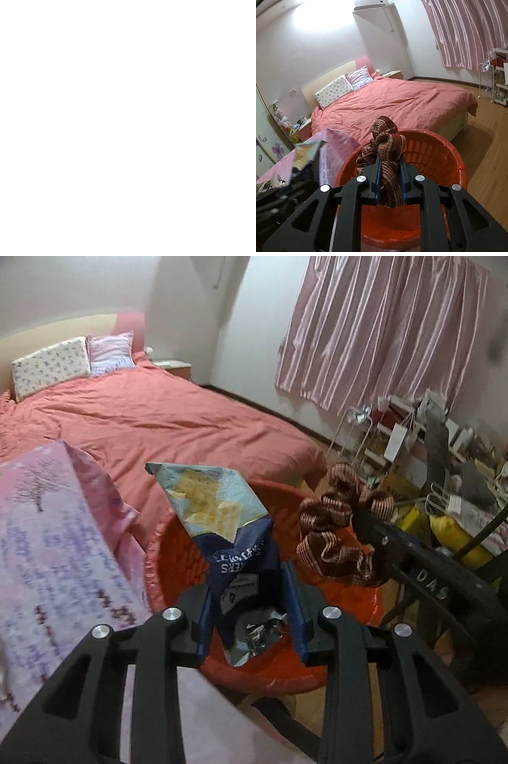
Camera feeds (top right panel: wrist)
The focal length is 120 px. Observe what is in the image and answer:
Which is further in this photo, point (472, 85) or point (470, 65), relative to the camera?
point (472, 85)

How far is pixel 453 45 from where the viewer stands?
4.838 feet

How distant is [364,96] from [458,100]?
118.7cm

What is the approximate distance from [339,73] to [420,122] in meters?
1.95

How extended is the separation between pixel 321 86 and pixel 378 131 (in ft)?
7.35

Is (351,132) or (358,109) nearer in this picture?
(351,132)

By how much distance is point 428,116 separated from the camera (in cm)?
70.2

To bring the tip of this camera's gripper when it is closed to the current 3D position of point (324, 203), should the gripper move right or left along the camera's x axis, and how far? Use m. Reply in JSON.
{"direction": "left", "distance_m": 0.044}

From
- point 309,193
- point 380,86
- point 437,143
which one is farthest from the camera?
point 380,86

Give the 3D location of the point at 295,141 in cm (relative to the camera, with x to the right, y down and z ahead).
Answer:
(-168.4, 30.5, 187.1)

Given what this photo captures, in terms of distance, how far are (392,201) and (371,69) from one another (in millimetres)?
2464

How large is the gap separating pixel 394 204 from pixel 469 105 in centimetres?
103.4

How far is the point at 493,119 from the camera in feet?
3.16

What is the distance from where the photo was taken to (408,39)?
225.0cm

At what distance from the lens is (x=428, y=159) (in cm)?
29.3

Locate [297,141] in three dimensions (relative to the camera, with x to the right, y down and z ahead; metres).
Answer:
(-1.636, 0.293, 1.881)

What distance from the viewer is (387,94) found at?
131.7 centimetres

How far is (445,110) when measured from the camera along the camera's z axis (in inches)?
27.90

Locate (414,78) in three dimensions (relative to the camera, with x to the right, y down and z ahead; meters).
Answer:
(0.831, -1.266, 2.879)

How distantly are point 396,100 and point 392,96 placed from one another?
15.1cm

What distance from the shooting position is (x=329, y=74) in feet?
6.36

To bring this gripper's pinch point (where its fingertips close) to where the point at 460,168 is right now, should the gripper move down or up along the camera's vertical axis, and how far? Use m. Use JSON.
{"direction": "down", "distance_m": 0.035}

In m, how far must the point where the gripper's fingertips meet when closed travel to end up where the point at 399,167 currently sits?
0.04

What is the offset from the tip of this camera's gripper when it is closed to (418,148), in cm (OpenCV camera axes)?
(8.4, 2.0, 16.7)

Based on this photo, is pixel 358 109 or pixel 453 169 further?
pixel 358 109

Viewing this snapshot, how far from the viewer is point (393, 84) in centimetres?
149.7

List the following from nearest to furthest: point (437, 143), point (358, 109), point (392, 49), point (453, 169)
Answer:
point (453, 169) → point (437, 143) → point (358, 109) → point (392, 49)
